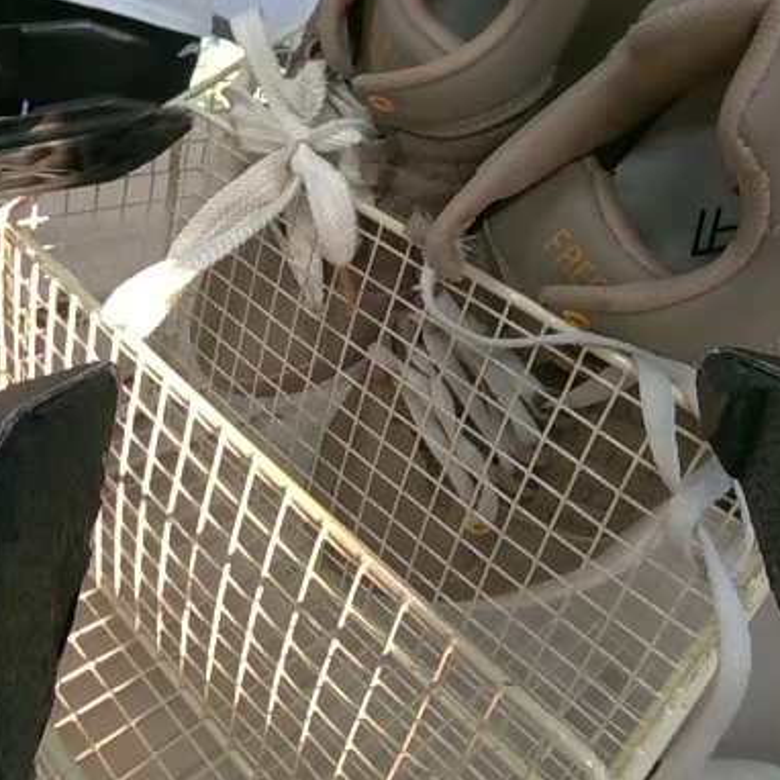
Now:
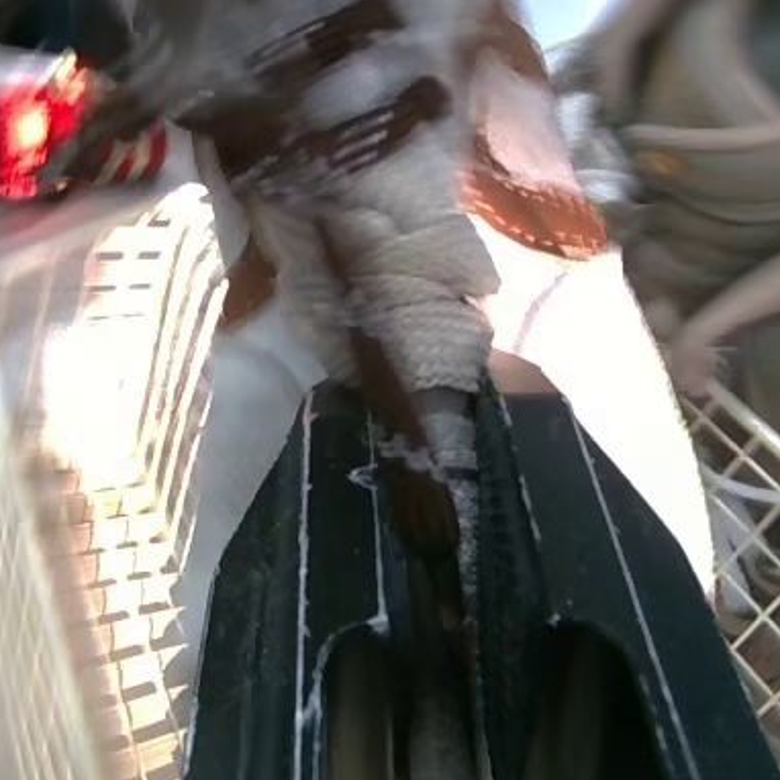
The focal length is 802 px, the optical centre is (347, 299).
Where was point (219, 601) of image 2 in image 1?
on the gripper
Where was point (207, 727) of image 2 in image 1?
on the gripper
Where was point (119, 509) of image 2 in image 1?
hidden
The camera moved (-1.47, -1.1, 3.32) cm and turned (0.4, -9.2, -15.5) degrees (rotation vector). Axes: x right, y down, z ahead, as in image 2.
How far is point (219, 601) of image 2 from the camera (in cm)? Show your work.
Same point in image 1: it moves with the camera, so can't triangulate
Estimated depth ~ 6.4 cm
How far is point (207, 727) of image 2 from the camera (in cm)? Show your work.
Same point in image 1: it moves with the camera, so can't triangulate
Estimated depth ~ 5.7 cm
